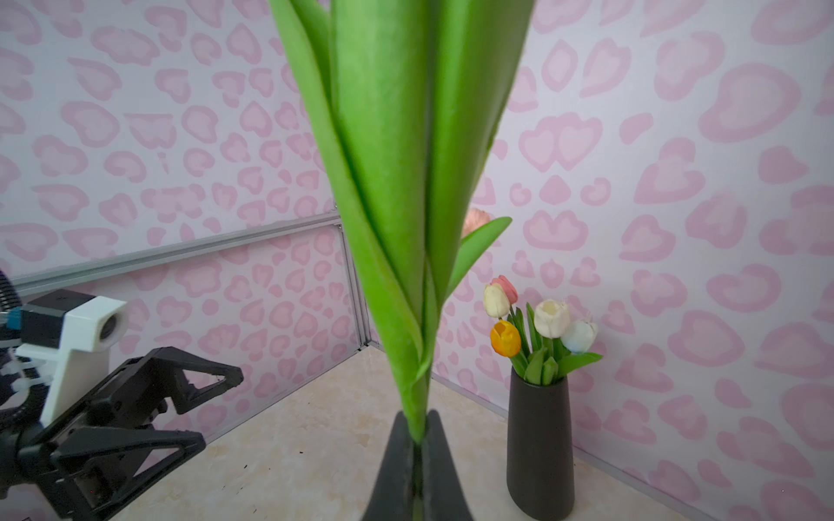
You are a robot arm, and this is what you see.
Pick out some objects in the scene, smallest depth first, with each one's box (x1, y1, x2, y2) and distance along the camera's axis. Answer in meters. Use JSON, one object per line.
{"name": "white tulip", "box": [534, 300, 571, 339], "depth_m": 0.318}
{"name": "orange tulip", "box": [490, 320, 521, 358], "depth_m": 0.326}
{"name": "white tulip", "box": [561, 320, 598, 354], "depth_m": 0.351}
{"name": "white tulip", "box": [483, 283, 511, 318], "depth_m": 0.394}
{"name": "black vase", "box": [506, 370, 574, 521], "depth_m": 0.404}

